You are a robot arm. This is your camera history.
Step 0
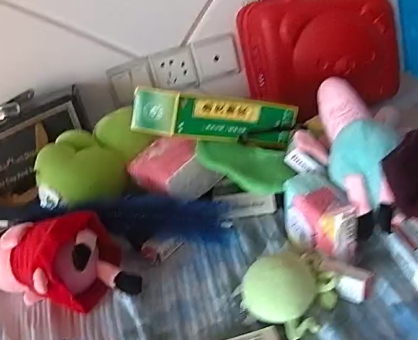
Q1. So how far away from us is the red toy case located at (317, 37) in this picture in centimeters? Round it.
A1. The red toy case located at (317, 37) sits about 60 cm away.

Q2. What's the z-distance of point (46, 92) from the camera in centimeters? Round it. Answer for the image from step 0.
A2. Point (46, 92) sits about 65 cm away.

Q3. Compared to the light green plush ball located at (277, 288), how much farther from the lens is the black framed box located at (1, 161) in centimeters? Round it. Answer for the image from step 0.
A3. That's about 24 cm.

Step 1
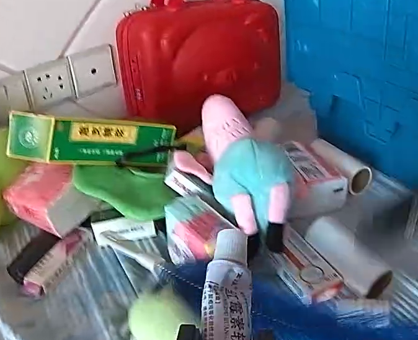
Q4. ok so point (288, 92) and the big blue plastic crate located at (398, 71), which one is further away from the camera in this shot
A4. My answer is point (288, 92).

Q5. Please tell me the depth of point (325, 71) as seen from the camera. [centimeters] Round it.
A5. 53 cm from the camera.

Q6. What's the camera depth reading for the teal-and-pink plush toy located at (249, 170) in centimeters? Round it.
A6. The teal-and-pink plush toy located at (249, 170) sits about 36 cm away.

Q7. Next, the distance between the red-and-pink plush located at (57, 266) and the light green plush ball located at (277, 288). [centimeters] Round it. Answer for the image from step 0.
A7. About 22 cm apart.

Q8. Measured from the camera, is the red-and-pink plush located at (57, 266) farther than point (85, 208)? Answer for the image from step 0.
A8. nope

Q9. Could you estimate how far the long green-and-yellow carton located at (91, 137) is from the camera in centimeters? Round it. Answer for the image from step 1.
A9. It's about 41 cm away.

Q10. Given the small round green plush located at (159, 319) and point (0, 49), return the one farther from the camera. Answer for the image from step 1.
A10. Farther: point (0, 49)

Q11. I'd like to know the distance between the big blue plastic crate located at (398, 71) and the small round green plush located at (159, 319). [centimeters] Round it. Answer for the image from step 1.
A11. I get 39 cm.

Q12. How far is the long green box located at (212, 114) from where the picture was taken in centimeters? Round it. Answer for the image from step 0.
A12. 45 cm, roughly.

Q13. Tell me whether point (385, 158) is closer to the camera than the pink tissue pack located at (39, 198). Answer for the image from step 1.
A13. nope

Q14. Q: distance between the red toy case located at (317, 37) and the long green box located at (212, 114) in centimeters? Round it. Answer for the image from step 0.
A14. Straight line: 28 cm.

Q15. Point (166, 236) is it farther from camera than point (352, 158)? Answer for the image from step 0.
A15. yep

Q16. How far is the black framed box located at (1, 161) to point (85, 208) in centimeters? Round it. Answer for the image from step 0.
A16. Around 22 cm, point to point.

